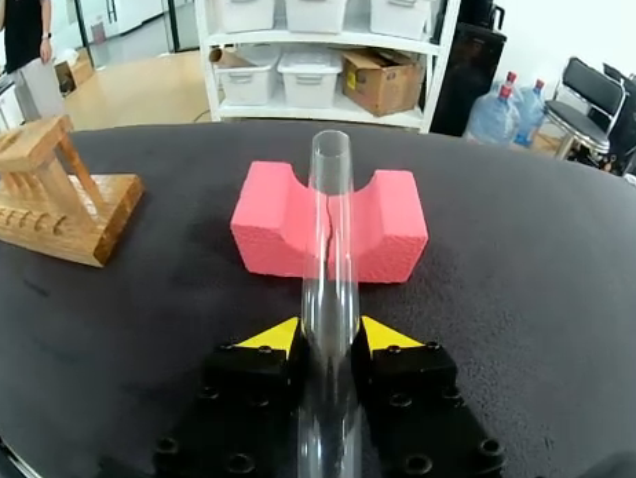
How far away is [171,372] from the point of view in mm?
113

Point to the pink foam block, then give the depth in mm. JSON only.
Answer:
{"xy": [267, 226], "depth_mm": 118}

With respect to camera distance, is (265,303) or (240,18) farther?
(240,18)

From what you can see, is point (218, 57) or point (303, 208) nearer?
point (303, 208)

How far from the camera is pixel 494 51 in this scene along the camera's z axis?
3.527 feet

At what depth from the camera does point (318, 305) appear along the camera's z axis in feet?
0.351

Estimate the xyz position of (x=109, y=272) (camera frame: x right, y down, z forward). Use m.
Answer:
(-0.125, 0.023, 0.141)

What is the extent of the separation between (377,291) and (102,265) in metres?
0.161

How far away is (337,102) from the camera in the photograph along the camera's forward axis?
4.598 feet

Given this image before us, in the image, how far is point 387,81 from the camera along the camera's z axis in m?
1.198

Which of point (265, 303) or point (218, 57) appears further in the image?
point (218, 57)

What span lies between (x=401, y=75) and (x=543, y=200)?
1.284 m

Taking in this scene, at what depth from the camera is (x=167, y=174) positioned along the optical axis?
19.2 cm

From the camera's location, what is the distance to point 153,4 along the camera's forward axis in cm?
277.6

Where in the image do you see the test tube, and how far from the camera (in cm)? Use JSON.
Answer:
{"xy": [326, 240], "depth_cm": 12.3}

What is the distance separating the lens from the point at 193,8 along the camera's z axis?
2.272m

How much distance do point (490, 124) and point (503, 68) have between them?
0.682 m

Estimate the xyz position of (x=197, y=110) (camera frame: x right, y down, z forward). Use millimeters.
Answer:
(-834, -847, 1720)

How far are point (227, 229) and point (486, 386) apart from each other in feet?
0.529
